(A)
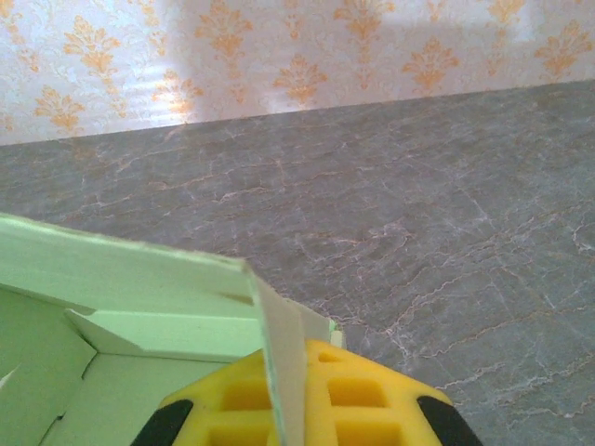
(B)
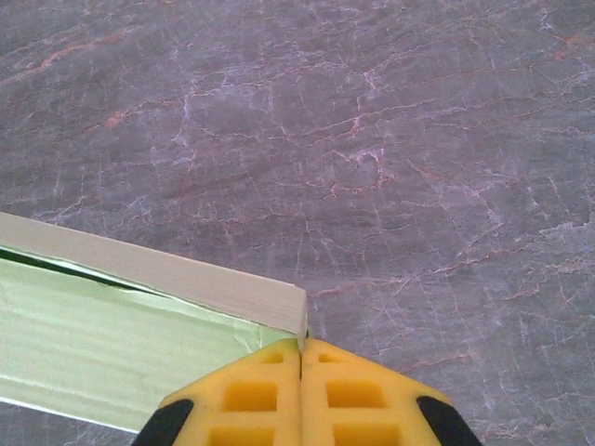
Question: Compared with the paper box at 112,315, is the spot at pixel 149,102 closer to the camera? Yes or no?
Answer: no

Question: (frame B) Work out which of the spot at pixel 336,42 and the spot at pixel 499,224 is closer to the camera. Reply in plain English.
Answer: Between the spot at pixel 336,42 and the spot at pixel 499,224, the one that comes first in depth is the spot at pixel 499,224.

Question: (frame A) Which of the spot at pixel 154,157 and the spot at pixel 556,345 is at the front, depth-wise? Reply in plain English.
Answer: Of the spot at pixel 154,157 and the spot at pixel 556,345, the lower depth value goes to the spot at pixel 556,345.

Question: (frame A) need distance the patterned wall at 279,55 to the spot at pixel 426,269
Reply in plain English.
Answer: Straight-line distance, the patterned wall at 279,55 to the spot at pixel 426,269: 280 millimetres.

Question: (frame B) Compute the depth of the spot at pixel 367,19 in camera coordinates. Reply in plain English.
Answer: Along the camera's viewing axis, the spot at pixel 367,19 is 306 millimetres out.

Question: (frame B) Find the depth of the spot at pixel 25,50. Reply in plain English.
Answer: From the lens, the spot at pixel 25,50 is about 347 millimetres away.

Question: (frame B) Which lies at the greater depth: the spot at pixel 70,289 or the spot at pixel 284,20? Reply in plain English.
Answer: Of the spot at pixel 70,289 and the spot at pixel 284,20, the one with the larger depth is the spot at pixel 284,20.

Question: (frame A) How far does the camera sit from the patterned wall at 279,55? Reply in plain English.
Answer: From where the picture was taken, the patterned wall at 279,55 is about 390 millimetres away.

